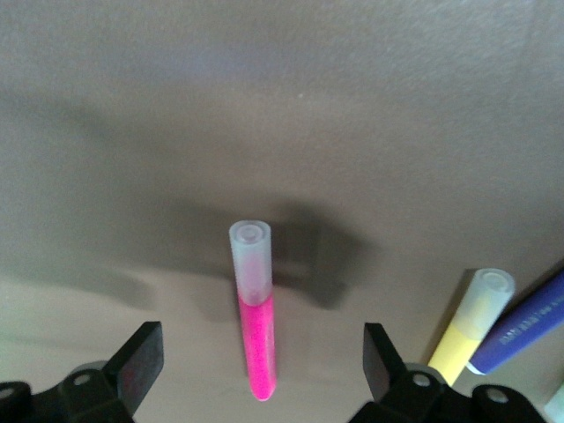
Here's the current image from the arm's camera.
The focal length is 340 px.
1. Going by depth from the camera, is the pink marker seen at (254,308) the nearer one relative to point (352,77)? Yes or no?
no
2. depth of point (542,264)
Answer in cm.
14
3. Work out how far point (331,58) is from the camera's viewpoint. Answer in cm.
9
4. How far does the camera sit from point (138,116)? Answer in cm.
10
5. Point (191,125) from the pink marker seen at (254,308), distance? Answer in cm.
8
